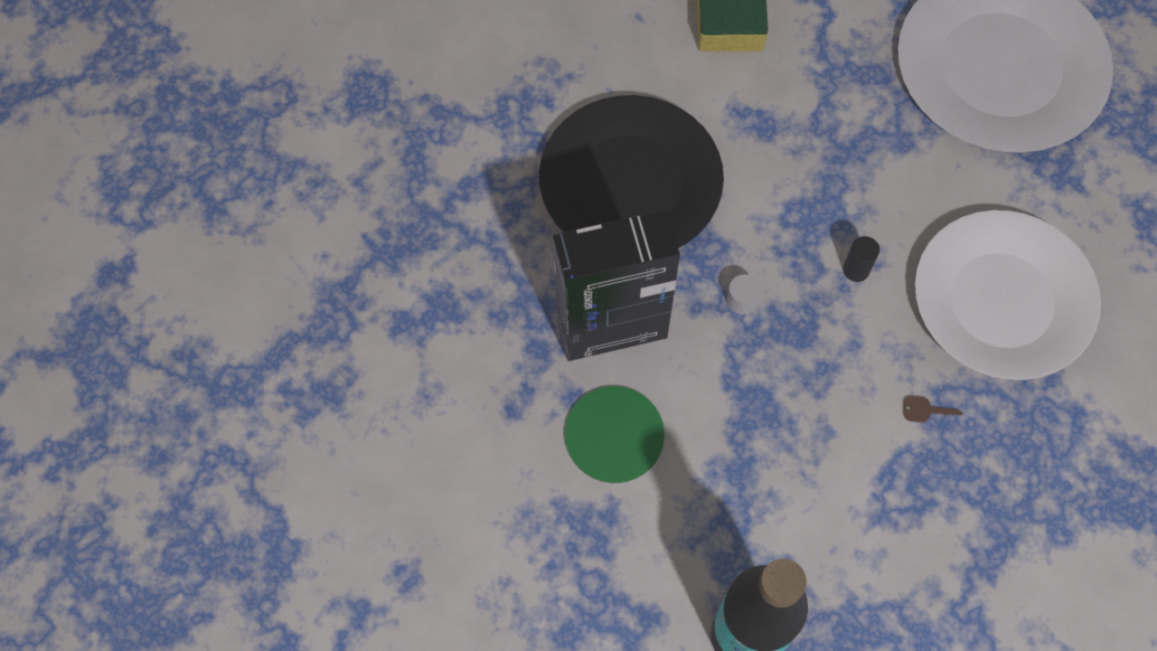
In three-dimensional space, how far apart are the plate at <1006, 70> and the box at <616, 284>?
50 cm
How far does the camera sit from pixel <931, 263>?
124 cm
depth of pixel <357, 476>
119 cm
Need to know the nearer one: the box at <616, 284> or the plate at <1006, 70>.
the box
